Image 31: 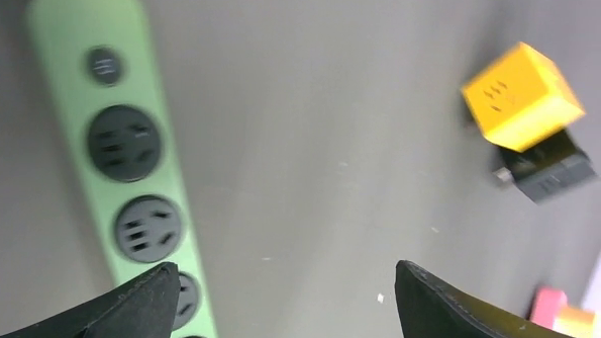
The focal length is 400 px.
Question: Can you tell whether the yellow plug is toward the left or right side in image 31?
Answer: right

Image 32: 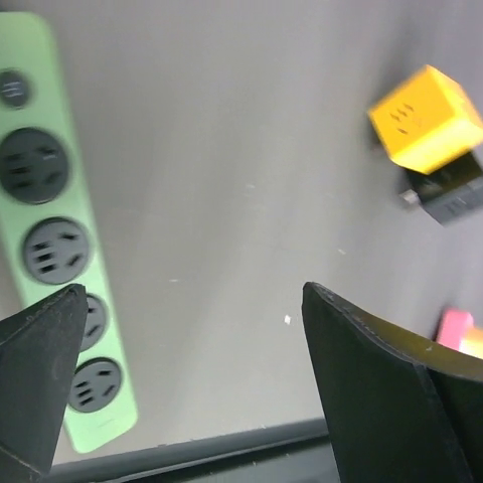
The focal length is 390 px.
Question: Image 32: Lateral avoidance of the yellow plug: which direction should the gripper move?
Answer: left

